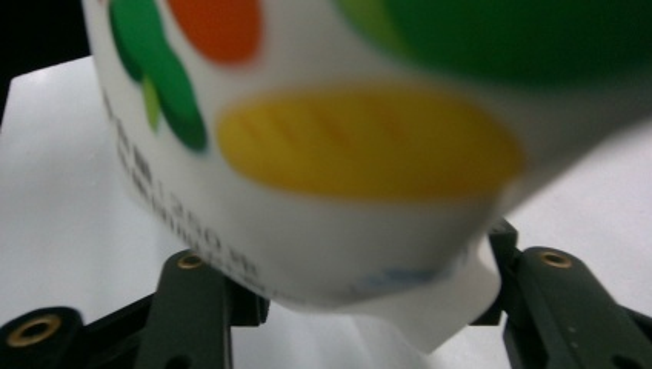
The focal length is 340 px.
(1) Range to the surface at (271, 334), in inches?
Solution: 4.9 inches
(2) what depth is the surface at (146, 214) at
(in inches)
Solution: 6.6 inches
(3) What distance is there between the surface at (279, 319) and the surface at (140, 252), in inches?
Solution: 2.9 inches
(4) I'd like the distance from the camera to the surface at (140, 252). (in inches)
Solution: 6.0 inches
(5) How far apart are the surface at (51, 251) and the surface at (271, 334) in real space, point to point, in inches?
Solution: 4.7 inches
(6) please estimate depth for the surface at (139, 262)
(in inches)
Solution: 5.9 inches
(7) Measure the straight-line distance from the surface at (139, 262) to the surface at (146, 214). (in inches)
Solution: 1.1 inches
